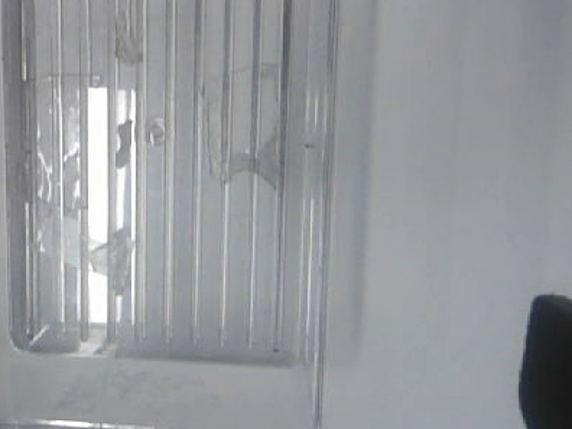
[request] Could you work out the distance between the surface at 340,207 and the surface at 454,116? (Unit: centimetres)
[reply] Estimated: 5.4cm.
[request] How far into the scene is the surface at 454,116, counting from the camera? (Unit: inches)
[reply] The depth is 10.7in.
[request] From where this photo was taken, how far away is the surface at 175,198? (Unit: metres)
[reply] Its depth is about 0.281m.
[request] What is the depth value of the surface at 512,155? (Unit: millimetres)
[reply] About 275mm from the camera.
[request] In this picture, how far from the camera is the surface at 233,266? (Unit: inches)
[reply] Depth: 11.2in.
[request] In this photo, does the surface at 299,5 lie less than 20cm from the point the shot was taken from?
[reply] Nope.
